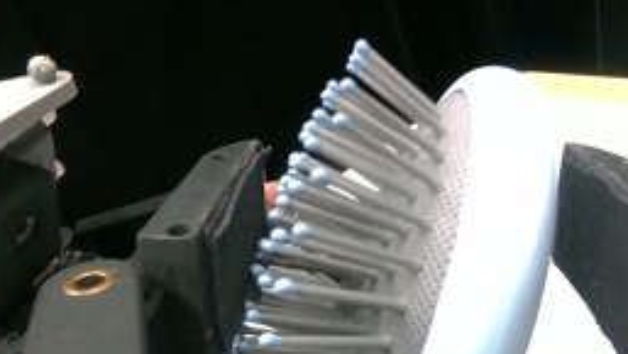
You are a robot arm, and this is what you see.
If you stretched a string from pixel [123, 172] straight to pixel [357, 155], how long would it be? -> About 112.5 centimetres
Range to pixel [577, 84]? -> About 54.3 centimetres
Nearer to camera: pixel [123, 172], or pixel [372, 245]? -> Pixel [372, 245]
Which is nearer to the camera, would you say: pixel [626, 267] or pixel [248, 155]? -> Pixel [626, 267]
Pixel [541, 128] is how far from pixel [248, 155]? -> About 5.3 centimetres
From the camera, how far is pixel [541, 128]? -> About 8.7 centimetres
dist pixel [577, 84] to pixel [372, 245]? -> About 54.1 centimetres
What's the range from the camera to pixel [357, 155]? -> About 9.2 centimetres
